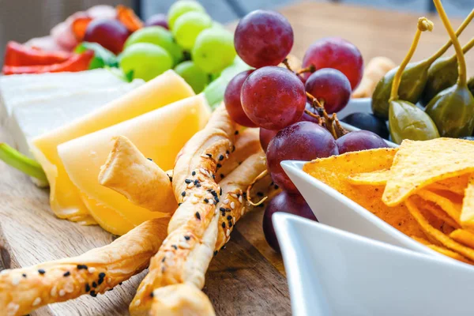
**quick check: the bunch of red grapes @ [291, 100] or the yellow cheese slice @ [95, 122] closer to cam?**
bunch of red grapes

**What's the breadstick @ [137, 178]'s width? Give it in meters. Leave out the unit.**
0.014

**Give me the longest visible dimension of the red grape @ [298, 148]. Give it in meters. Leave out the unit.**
0.024

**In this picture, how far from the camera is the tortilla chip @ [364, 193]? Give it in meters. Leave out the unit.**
0.247

